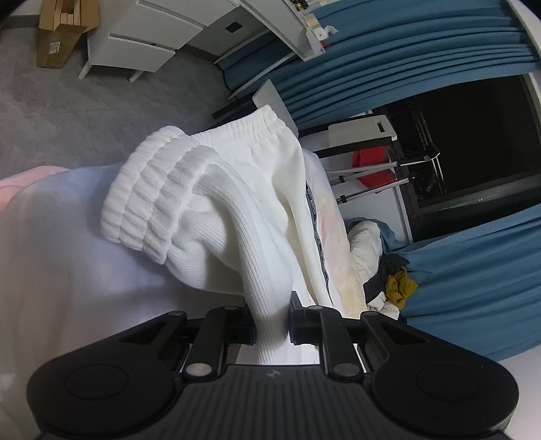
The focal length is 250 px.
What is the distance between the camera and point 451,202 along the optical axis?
1668 mm

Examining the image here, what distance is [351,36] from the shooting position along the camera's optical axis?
141.0 cm

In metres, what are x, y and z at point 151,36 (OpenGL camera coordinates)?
(-0.496, 0.815, -0.710)

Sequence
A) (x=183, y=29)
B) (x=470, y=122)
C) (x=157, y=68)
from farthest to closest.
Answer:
(x=470, y=122), (x=157, y=68), (x=183, y=29)

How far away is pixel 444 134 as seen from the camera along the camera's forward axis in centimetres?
154.0

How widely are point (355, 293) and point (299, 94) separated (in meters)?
1.54

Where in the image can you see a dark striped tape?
(316, 230)

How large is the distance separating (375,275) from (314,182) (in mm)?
1041

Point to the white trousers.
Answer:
[243, 217]

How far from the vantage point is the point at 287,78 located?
169.2 cm

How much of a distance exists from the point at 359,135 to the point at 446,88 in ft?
3.42

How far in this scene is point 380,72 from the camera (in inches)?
55.15

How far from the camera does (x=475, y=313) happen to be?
5.248 ft

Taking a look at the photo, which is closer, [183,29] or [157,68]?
[183,29]

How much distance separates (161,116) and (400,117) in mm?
1679

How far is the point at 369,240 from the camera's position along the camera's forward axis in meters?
1.45

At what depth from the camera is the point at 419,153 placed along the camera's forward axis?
1.33 meters

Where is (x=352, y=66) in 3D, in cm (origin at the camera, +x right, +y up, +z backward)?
(57.4, 121.5, -146.8)

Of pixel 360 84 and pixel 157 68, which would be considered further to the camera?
pixel 360 84

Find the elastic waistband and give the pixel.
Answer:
(250, 127)
